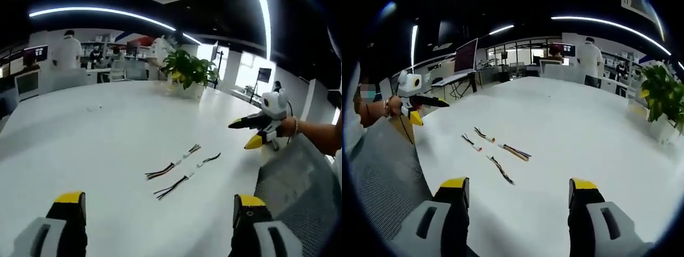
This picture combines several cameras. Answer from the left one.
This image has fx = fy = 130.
distance between the white pot seen at (193, 92) and the broad white oval table seen at (78, 142) ... 70.4 centimetres
distance between the surface at (94, 42) and the surface at (180, 55) ... 503.5 centimetres
distance between the surface at (188, 101) and the surface at (224, 147) ... 46.9 centimetres
